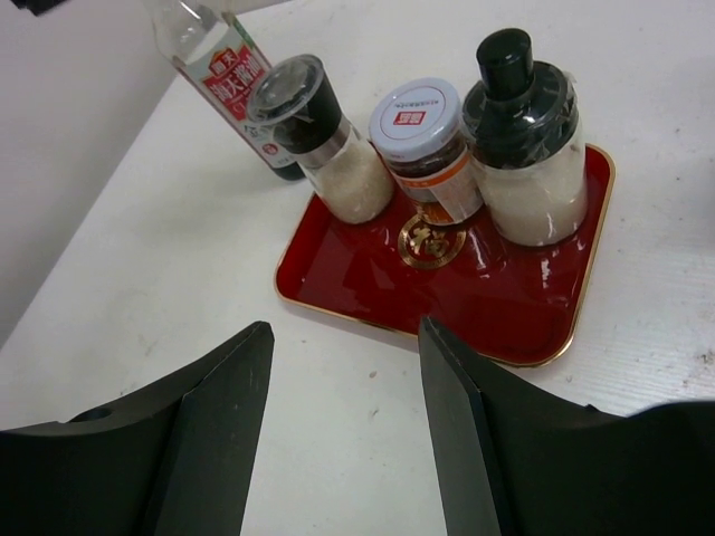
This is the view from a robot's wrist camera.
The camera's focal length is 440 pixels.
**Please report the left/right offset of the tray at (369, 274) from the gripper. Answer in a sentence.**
The lateral shift required before the jaws line up with the tray at (369, 274) is 0.6 in right.

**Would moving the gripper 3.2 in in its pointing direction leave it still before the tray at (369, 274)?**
yes

